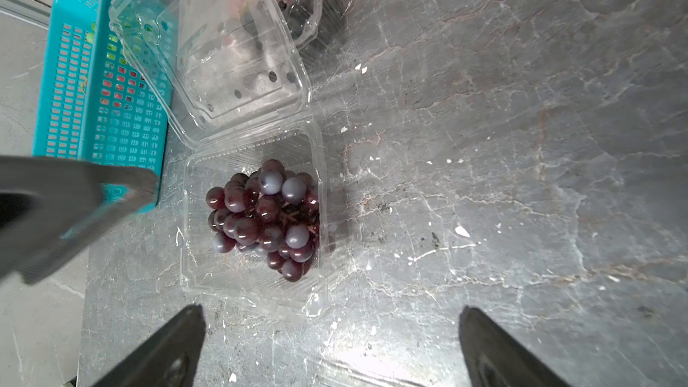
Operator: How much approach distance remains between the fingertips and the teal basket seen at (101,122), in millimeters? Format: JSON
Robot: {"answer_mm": 245}
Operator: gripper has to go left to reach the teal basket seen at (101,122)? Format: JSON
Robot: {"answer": true}
